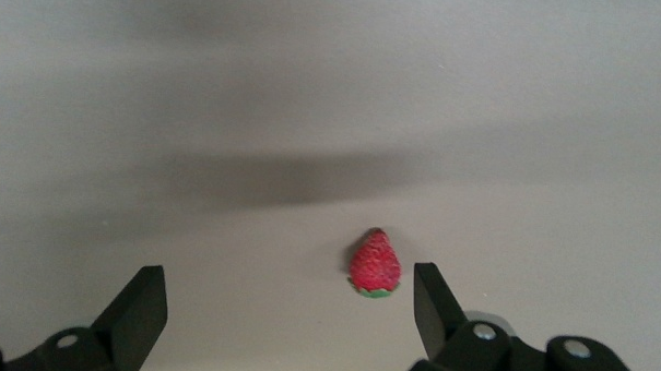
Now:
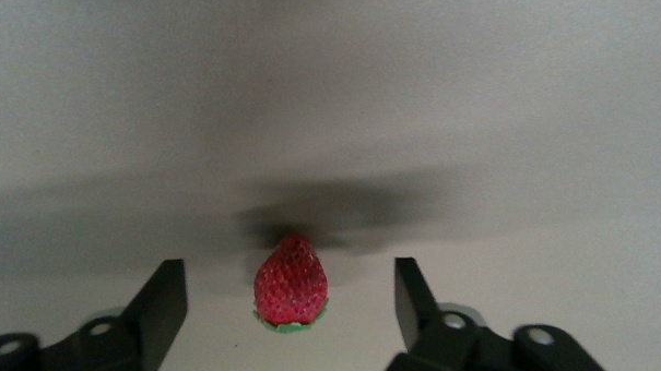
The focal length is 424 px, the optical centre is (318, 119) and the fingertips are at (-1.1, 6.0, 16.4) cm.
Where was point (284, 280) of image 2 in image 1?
[374, 260]
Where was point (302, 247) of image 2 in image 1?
[384, 239]
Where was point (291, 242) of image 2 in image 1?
[377, 236]
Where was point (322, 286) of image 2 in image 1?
[398, 267]
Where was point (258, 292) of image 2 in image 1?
[355, 268]
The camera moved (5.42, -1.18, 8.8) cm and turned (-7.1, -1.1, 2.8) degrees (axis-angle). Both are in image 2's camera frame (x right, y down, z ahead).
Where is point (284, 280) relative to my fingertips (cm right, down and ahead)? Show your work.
In image 1: (374, 260)
Lens distortion: small
Without the rotation = (374, 260) rotated by (7.1, 1.1, -2.8) degrees = (386, 201)
Disparity in x = 386 - 284 = 102 px
Pixels from centre = 386 - 318 = 68 px
Depth = (focal length · move right - pixels from centre · move ahead) / disparity = (424 · 5.42 - 68 · 8.8) / 102 = (2298.08 - 598.4) / 102 = 1699.68 / 102 = 16.7 cm
Right of the camera = (x - centre x) · depth / focal length = (284 - 318) · 16.7 / 424 = -1.3 cm
Down from the camera = (y - centre y) · depth / focal length = (280 - 119) · 16.7 / 424 = 6.3 cm
From the fingertips = (right, down, depth) - fingertips = (-1.3, 6.3, 16.7) - (-1.1, 6.0, 16.4) = (-0.2, 0.3, 0.3) cm
Between the fingers? yes
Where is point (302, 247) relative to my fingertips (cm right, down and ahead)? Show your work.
In image 1: (384, 239)
Lens distortion: small
Without the rotation = (384, 239) rotated by (7.1, 1.1, -2.8) degrees = (395, 181)
Disparity in x = 395 - 302 = 93 px
Pixels from centre = 395 - 318 = 77 px
Depth = (focal length · move right - pixels from centre · move ahead) / disparity = (424 · 5.42 - 77 · 8.8) / 93 = (2298.08 - 677.6) / 93 = 1620.48 / 93 = 17.4 cm
Right of the camera = (x - centre x) · depth / focal length = (302 - 318) · 17.4 / 424 = -0.7 cm
Down from the camera = (y - centre y) · depth / focal length = (247 - 119) · 17.4 / 424 = 5.3 cm
From the fingertips = (right, down, depth) - fingertips = (-0.7, 5.3, 17.4) - (-1.1, 6.0, 16.4) = (0.4, -0.7, 1.0) cm
Between the fingers? maybe
